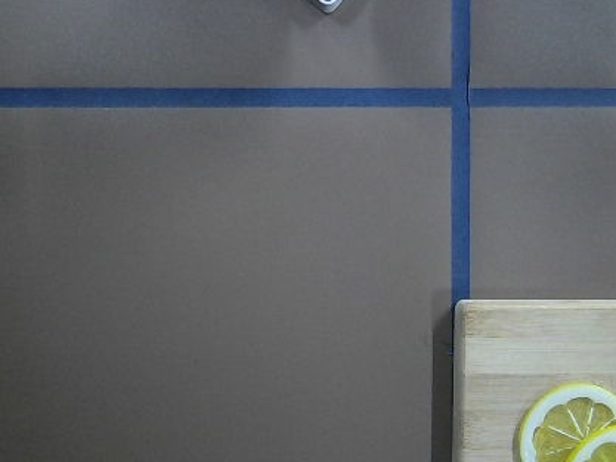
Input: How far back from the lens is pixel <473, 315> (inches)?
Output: about 13.5 inches
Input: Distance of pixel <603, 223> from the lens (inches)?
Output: about 14.1 inches
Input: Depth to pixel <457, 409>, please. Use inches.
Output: about 13.7 inches
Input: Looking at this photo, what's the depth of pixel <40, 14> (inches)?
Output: about 14.2 inches
